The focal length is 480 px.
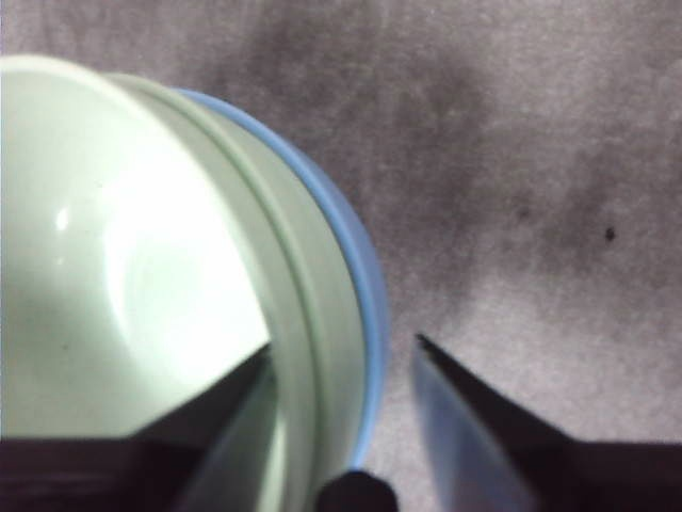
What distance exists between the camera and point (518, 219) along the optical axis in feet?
0.487

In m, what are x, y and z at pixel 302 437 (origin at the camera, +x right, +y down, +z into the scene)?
(-0.009, 0.035, 0.092)

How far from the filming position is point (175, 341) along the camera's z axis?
0.517 feet

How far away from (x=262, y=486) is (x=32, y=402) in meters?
0.085

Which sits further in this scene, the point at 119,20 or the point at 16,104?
the point at 119,20

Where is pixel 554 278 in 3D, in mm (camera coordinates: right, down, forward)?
(62, 7, 147)

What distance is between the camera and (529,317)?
152 mm

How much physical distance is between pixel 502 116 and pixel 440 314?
0.217ft

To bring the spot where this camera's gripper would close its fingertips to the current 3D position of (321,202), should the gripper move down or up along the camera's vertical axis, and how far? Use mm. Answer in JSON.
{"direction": "up", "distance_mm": 38}

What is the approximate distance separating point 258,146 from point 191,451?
0.062 meters

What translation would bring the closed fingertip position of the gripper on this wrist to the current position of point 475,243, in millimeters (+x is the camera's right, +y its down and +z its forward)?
(41, -29, 21)

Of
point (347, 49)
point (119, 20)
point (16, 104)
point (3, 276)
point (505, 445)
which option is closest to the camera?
point (505, 445)

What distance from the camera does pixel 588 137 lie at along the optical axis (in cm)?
13.7

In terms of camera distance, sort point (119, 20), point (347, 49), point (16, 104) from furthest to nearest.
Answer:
1. point (119, 20)
2. point (347, 49)
3. point (16, 104)

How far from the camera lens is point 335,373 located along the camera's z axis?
0.097m

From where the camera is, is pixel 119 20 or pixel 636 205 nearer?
pixel 636 205

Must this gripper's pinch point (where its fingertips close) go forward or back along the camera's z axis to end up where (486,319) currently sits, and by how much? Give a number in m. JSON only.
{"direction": "forward", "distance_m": 0.023}

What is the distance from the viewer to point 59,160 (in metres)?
0.135

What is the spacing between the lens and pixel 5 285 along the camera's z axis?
14.3 centimetres

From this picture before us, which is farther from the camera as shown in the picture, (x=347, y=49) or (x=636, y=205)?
(x=347, y=49)

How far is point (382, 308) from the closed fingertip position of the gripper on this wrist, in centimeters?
1.5

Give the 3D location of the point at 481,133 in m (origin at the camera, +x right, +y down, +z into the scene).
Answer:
(0.041, -0.037, 0.149)

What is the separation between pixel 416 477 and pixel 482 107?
0.427ft

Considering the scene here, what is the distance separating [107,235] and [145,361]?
0.043m

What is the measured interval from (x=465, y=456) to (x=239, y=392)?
0.045m

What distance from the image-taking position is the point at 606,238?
139 mm

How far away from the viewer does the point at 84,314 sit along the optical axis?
156mm
